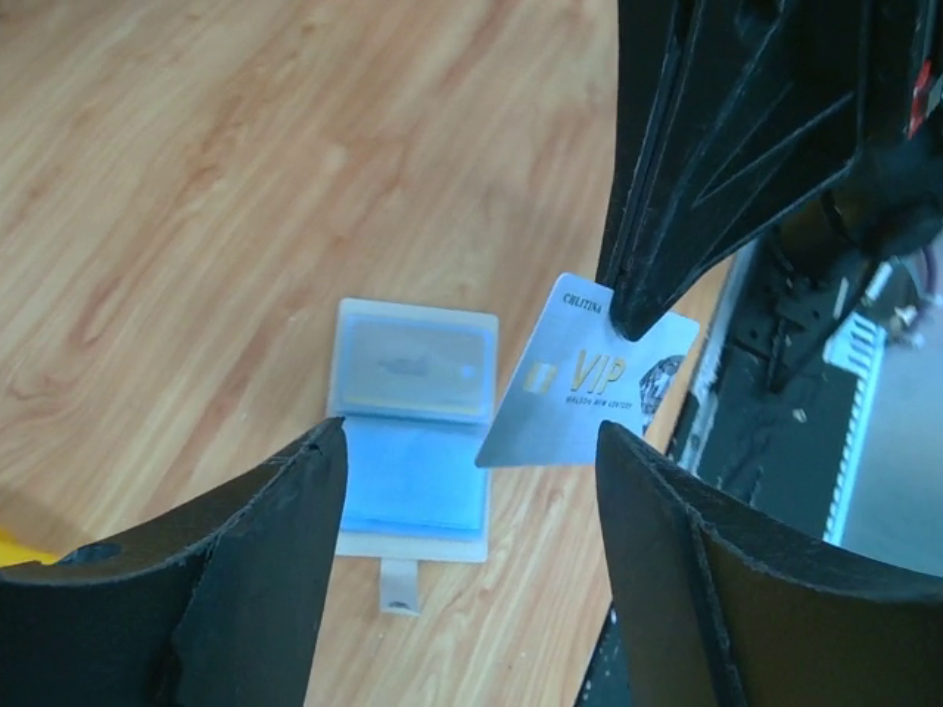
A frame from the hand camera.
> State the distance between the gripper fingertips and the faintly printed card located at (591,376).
Around 0.046 metres, I'd say.
